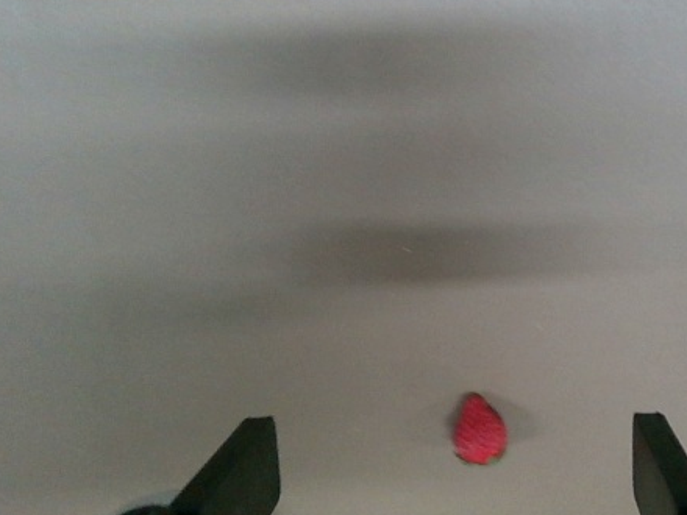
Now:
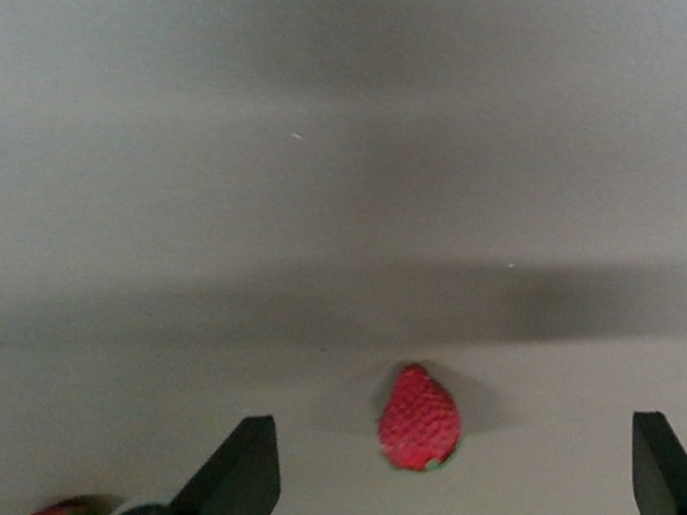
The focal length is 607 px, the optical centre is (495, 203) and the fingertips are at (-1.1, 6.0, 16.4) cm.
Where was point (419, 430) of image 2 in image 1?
[480, 436]
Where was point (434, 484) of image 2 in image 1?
[494, 474]
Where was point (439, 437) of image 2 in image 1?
[494, 441]
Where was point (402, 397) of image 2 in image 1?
[467, 415]
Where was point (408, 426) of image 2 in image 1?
[473, 434]
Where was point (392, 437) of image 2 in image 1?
[462, 442]
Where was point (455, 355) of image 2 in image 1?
[501, 385]
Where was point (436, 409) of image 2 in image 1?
[490, 423]
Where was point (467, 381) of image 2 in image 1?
[511, 406]
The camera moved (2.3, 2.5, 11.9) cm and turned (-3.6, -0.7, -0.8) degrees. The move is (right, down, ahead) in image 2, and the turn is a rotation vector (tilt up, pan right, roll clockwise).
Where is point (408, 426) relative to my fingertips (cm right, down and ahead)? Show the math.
Match in image 1: (473, 434)
Lens distortion: small
Without the rotation = (473, 434) rotated by (3.6, 0.7, 0.8) degrees = (478, 391)
Parallax in x = 478 - 408 = 70 px
Pixels from centre = 478 - 495 = -17 px
Depth = (focal length * move right - pixels from centre * move ahead) / parallax = (607 * 2.3 - (-17) * 11.9) / 70 = (1396.1 - (-202.3)) / 70 = 1598.4 / 70 = 22.8 cm
Right of the camera = (x - centre x) * depth / focal length = (408 - 495) * 22.8 / 607 = -3.3 cm
Down from the camera = (y - centre y) * depth / focal length = (426 - 203) * 22.8 / 607 = 8.4 cm
Offset = (right, down, depth) - fingertips = (-3.3, 8.4, 22.8) - (-1.1, 6.0, 16.4) = (-2.2, 2.4, 6.4) cm
Is that point where the fingertips would close? no
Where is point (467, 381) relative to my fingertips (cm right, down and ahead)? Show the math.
Match in image 1: (511, 406)
Lens distortion: small
Without the rotation = (511, 406) rotated by (3.6, 0.7, 0.8) degrees = (516, 365)
Parallax in x = 516 - 467 = 49 px
Pixels from centre = 516 - 495 = 21 px
Depth = (focal length * move right - pixels from centre * move ahead) / parallax = (607 * 2.3 - 21 * 11.9) / 49 = (1396.1 - 249.9) / 49 = 1146.2 / 49 = 23.4 cm
Right of the camera = (x - centre x) * depth / focal length = (467 - 495) * 23.4 / 607 = -1.1 cm
Down from the camera = (y - centre y) * depth / focal length = (381 - 203) * 23.4 / 607 = 6.9 cm
Offset = (right, down, depth) - fingertips = (-1.1, 6.9, 23.4) - (-1.1, 6.0, 16.4) = (0.0, 0.9, 7.0) cm
Is that point where the fingertips would close? no
